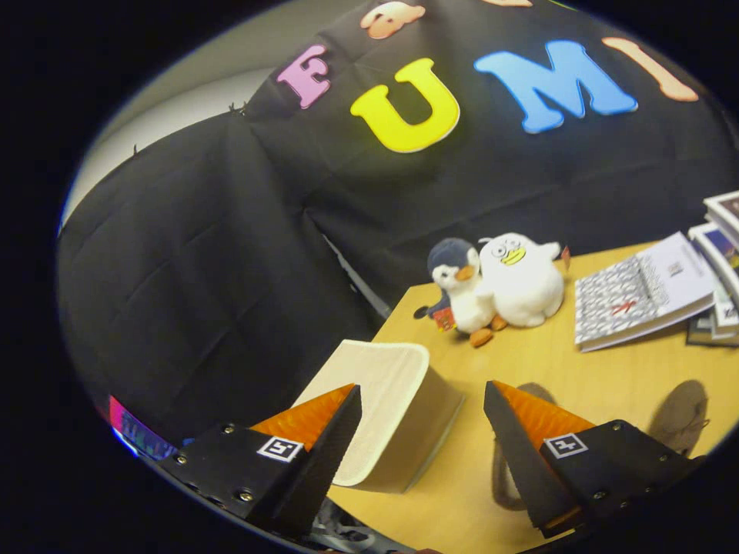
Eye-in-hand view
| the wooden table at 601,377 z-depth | 21cm |
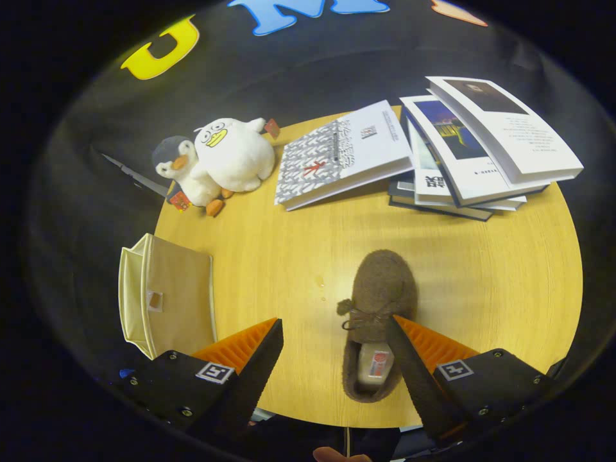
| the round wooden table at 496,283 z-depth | 19cm |
